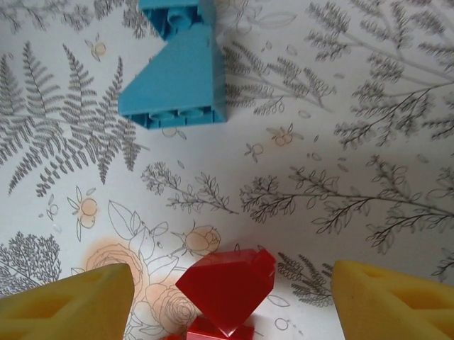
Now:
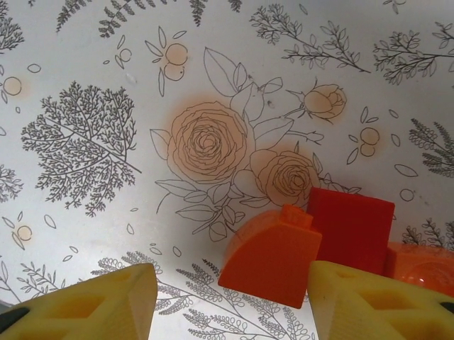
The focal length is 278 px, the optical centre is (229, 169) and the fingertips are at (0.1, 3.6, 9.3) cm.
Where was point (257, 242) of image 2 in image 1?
out of view
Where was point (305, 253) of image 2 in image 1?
out of view
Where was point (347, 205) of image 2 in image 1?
out of view
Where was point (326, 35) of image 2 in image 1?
[200, 184]
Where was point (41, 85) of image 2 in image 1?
out of view
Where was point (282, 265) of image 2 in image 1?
out of view
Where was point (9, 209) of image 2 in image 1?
out of view
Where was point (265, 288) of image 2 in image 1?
out of view
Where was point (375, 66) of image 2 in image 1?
[242, 208]
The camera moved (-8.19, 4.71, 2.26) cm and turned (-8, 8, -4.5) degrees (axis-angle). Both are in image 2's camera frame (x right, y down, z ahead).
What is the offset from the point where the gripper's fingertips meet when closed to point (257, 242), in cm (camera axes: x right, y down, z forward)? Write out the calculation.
Same point in image 1: out of view, so can't triangulate
Estimated depth: about 10.3 cm
Right of the camera = (x - centre x) * depth / focal length = (257 - 229) * 10.3 / 278 = 1.0 cm
Down from the camera = (y - centre y) * depth / focal length = (242 - 169) * 10.3 / 278 = 2.7 cm
Offset = (right, down, depth) - fingertips = (1.0, 2.7, 10.3) - (0.1, 3.6, 9.3) = (0.9, -0.9, 1.0) cm
Between the fingers? maybe
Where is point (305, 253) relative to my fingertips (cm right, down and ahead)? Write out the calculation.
Same point in image 1: out of view, so can't triangulate
Estimated depth: about 10.3 cm
Right of the camera = (x - centre x) * depth / focal length = (305 - 229) * 10.3 / 278 = 2.8 cm
Down from the camera = (y - centre y) * depth / focal length = (253 - 169) * 10.3 / 278 = 3.1 cm
Offset = (right, down, depth) - fingertips = (2.8, 3.1, 10.3) - (0.1, 3.6, 9.3) = (2.7, -0.5, 1.0) cm
Between the fingers? maybe
